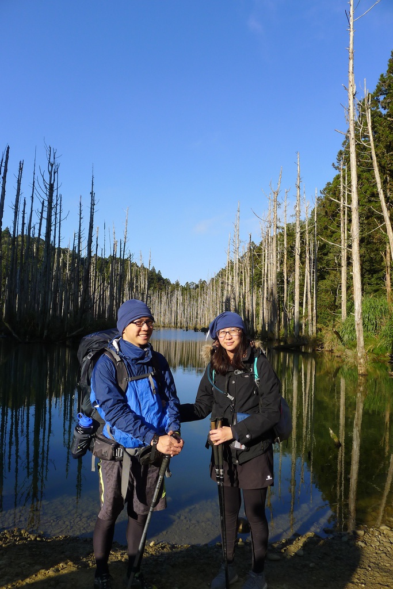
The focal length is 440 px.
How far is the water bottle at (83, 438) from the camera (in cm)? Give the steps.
Endpoints: (86, 416), (77, 458)
Real size ≈ 29.7 cm
Apparent size = √((86 - 77)² + (458 - 416)²) = 43 px
Distance = focal length × real size / apparent size = 440 × 29.7 / 43 = 303.9 cm
